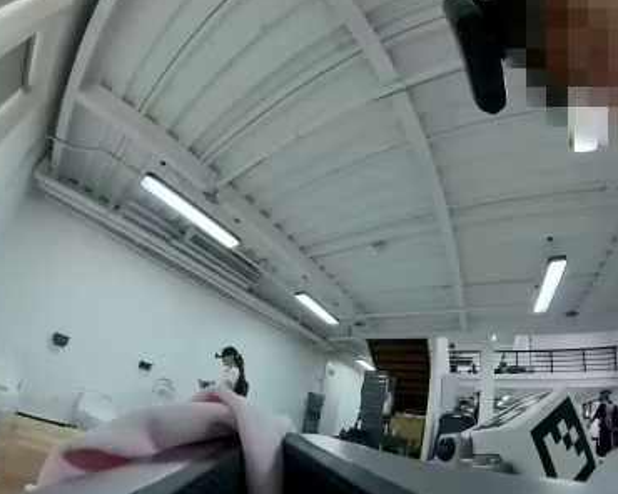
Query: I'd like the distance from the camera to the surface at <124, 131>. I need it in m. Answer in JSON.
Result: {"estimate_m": 1.747}
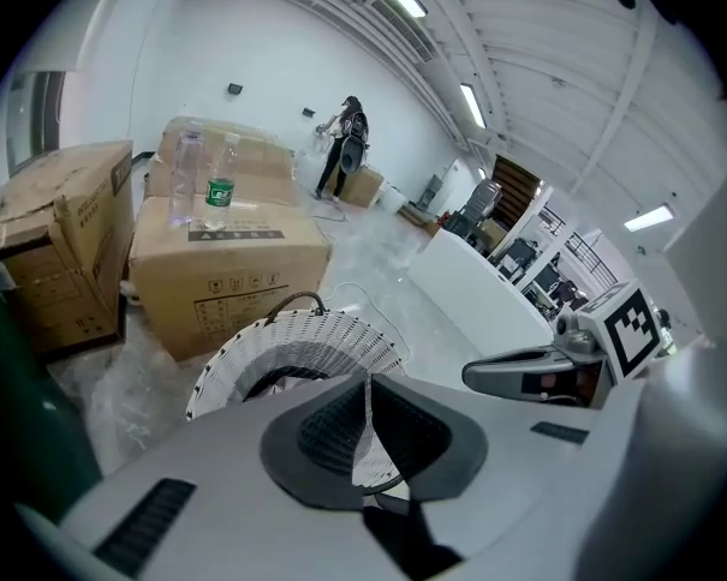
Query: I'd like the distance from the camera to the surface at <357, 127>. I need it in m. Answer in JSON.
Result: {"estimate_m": 1.744}
